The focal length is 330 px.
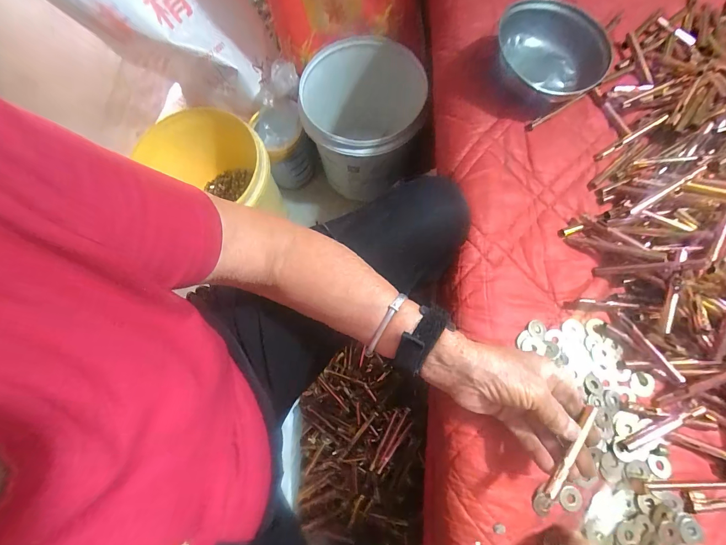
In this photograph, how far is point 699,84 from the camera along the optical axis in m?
0.398

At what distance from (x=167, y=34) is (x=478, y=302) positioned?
86.5 centimetres

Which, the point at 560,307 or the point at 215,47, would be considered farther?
the point at 215,47

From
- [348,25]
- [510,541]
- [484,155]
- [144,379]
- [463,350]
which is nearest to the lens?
[144,379]

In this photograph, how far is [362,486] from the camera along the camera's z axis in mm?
561

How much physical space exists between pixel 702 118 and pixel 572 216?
0.190 metres

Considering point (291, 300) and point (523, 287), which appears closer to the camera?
point (291, 300)

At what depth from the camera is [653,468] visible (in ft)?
1.059

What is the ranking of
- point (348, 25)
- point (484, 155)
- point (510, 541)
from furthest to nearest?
point (348, 25) > point (484, 155) > point (510, 541)

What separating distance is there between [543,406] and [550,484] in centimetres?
6.5

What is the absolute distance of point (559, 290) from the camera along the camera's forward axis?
0.371 m

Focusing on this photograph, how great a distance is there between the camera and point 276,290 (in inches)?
12.76

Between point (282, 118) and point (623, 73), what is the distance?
2.233ft

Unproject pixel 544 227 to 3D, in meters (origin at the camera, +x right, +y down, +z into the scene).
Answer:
(0.218, -0.054, 0.392)

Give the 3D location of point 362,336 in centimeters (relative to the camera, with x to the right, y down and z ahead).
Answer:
(-0.1, 6.1, 30.9)

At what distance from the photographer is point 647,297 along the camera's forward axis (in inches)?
14.01

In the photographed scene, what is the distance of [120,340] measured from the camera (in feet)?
0.662

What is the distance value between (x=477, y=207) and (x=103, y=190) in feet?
1.130

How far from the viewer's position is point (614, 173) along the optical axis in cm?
39.4

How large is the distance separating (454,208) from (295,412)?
0.373 meters

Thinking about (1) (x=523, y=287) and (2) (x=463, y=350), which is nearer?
(2) (x=463, y=350)

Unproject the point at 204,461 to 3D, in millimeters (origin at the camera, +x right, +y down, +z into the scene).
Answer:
(-125, 149, 258)

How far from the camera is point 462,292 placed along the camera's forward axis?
0.375 m
